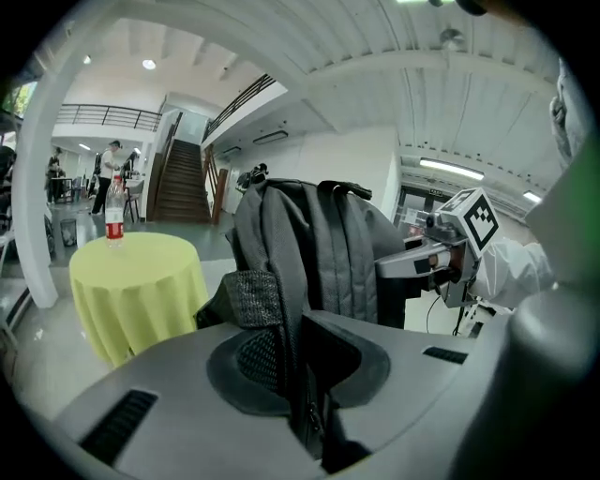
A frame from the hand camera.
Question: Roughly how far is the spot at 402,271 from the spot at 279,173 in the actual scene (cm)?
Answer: 360.4

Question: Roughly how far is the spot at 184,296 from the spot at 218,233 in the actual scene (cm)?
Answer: 225.3

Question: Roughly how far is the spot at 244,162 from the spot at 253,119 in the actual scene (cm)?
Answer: 248.2

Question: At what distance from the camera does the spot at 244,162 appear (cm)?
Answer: 442.7

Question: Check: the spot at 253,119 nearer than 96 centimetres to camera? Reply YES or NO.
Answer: NO

